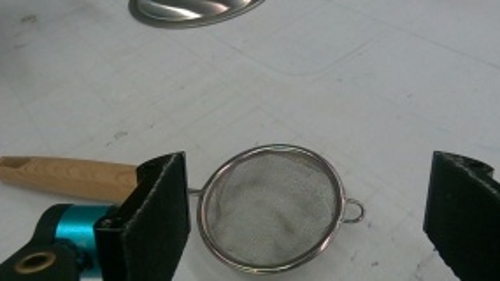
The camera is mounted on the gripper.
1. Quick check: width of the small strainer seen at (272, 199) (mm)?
69 millimetres
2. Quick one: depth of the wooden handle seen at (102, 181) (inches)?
7.6 inches
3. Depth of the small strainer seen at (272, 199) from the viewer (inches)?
7.6 inches
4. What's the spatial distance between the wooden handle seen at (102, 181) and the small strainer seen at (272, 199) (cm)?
8.7 centimetres
